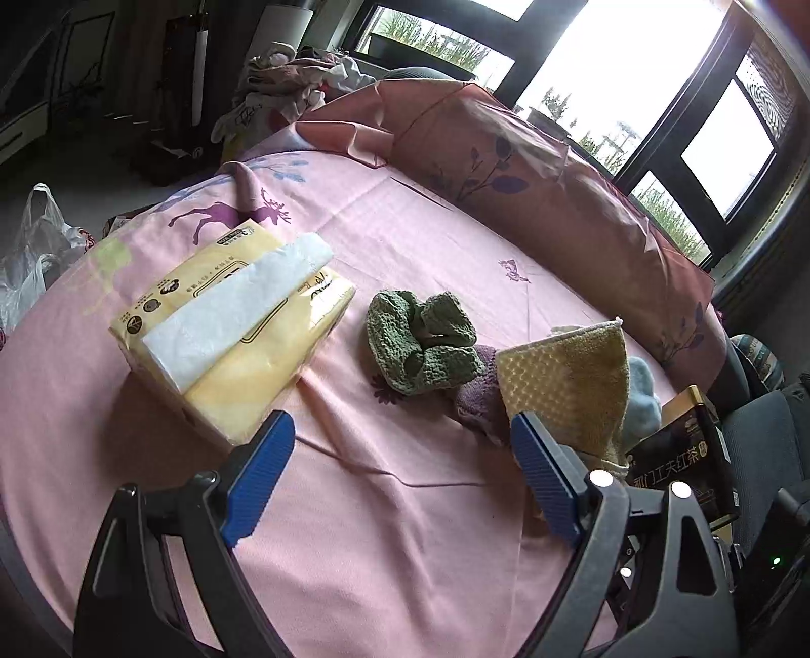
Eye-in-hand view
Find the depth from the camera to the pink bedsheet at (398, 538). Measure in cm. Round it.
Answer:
Around 14 centimeters.
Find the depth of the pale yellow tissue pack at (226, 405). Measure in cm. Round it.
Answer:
Around 11 centimeters.
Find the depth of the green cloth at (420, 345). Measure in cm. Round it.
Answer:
Around 21 centimeters.
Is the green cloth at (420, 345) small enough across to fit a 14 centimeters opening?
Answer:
Yes.
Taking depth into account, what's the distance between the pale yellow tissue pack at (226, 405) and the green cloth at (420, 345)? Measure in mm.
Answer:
Around 136 millimeters.
